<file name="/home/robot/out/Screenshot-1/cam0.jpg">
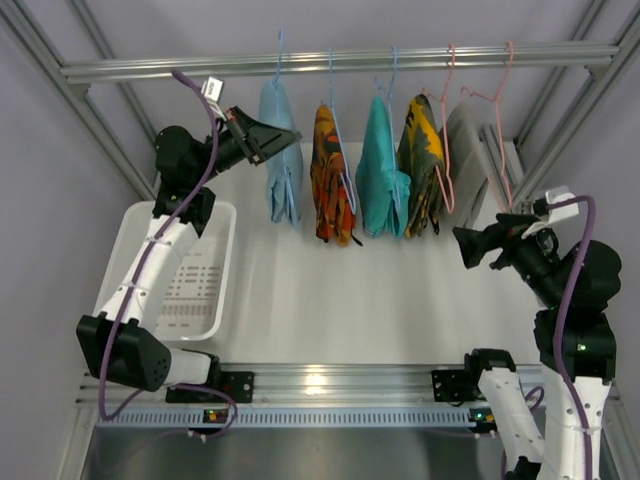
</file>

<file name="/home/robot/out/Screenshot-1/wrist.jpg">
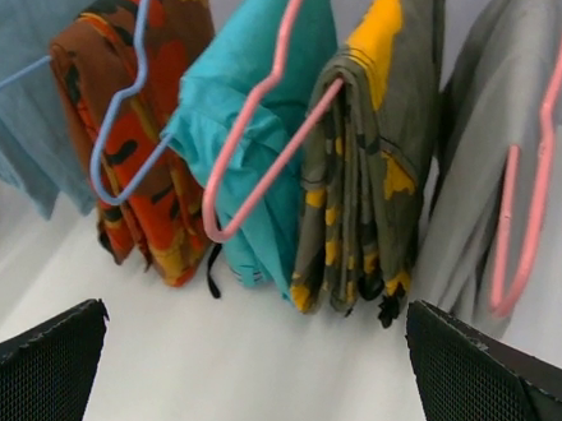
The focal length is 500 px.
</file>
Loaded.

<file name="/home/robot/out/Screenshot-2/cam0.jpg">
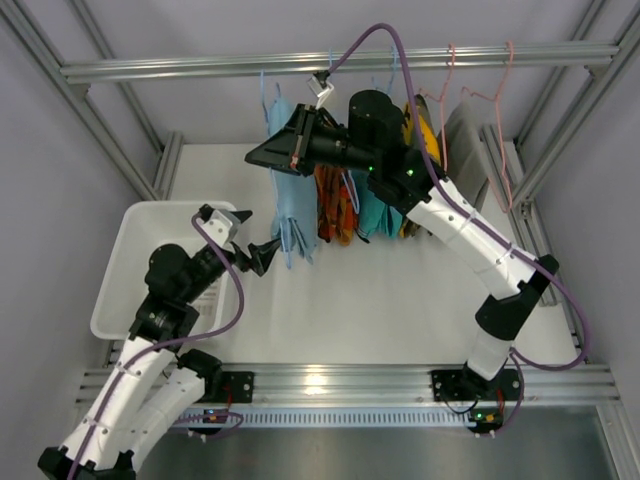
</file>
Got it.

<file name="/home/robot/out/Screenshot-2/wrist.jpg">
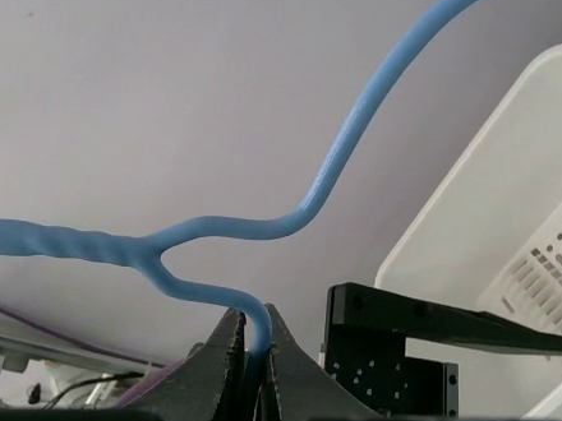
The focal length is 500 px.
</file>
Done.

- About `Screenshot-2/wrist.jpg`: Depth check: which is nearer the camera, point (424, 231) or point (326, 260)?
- point (424, 231)
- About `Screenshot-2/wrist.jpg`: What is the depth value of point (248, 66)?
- 56.5 centimeters
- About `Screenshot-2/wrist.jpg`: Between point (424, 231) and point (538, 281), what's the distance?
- 14.5 centimeters
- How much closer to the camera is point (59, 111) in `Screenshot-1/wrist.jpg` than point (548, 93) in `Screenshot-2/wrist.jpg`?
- 7.6 centimeters
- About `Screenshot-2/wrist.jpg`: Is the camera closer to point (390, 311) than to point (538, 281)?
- yes
